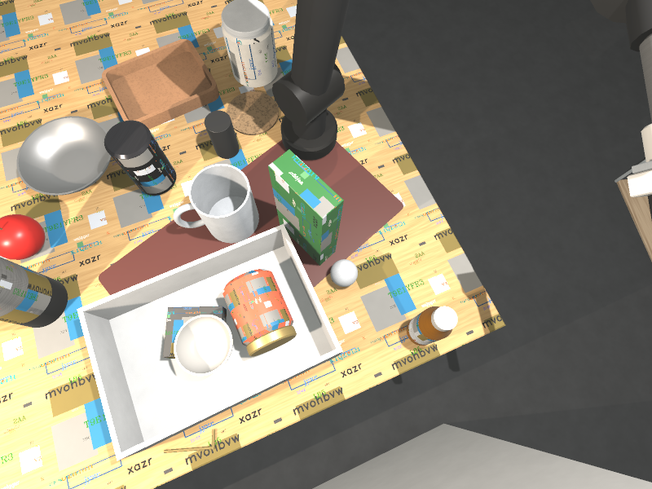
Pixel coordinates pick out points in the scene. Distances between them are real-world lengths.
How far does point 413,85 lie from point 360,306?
1275 millimetres

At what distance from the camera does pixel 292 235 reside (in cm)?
63.6

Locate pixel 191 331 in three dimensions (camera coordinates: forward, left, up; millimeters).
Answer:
(556, 188, -122)

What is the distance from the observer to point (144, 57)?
74.1cm

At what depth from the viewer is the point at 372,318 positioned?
615 millimetres

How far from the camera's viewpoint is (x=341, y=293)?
626mm

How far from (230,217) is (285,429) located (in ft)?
2.776

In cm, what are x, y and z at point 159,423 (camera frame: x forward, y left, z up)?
(55.2, 23.3, -25.0)

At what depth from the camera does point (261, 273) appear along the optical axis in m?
0.558

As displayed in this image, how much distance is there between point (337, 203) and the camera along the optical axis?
0.467 metres

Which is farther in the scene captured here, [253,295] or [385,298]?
[385,298]

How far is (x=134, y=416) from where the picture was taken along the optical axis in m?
0.549

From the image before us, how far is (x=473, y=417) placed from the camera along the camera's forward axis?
1.197m

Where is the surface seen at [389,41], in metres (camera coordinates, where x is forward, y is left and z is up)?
(1.688, -0.273, 0.863)

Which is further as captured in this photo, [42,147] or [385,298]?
[42,147]

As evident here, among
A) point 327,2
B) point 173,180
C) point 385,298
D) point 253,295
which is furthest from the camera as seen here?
point 173,180

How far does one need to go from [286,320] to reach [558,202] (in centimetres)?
131.2

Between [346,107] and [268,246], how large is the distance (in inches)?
12.52

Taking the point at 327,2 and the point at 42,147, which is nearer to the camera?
the point at 327,2

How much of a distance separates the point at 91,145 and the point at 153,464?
1.734 ft

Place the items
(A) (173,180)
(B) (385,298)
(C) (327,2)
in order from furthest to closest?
(A) (173,180), (B) (385,298), (C) (327,2)

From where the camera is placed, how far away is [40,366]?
57.6 cm

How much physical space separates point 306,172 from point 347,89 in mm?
359
